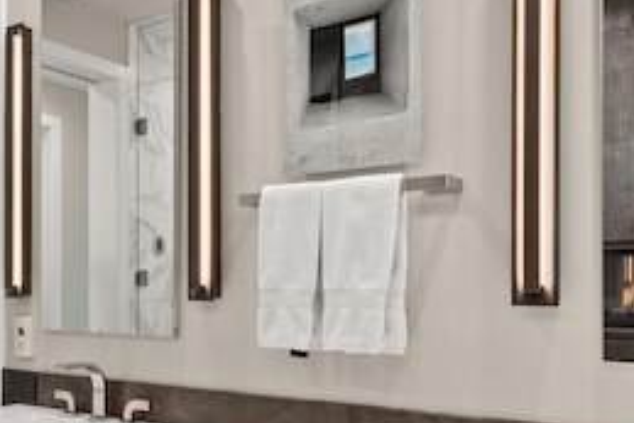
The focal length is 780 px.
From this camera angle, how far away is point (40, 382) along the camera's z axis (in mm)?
2063

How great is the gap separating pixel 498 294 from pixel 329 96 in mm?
545

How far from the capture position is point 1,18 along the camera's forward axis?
88.4 inches

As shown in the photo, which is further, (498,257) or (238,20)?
(238,20)

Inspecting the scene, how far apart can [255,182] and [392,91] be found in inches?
14.1

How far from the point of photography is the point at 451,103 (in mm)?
1634

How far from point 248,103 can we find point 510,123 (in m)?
0.58

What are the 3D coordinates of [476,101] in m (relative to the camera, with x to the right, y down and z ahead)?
(0.29, -0.20, 1.61)

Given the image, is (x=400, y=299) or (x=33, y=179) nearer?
(x=400, y=299)

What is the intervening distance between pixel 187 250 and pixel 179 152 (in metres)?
0.24

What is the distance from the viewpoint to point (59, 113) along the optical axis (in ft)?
6.87

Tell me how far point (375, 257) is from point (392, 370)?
0.24 metres

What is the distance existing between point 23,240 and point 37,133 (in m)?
0.31

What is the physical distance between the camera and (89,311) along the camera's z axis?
6.58ft

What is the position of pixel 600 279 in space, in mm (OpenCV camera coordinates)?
(476, 128, 1481)

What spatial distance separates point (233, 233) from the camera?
183cm

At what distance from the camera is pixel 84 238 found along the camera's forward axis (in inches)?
80.3

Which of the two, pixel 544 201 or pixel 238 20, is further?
pixel 238 20

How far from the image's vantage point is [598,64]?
1.51 meters

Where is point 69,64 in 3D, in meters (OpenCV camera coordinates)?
(-0.68, -0.40, 2.09)

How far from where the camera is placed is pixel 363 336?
1564 millimetres
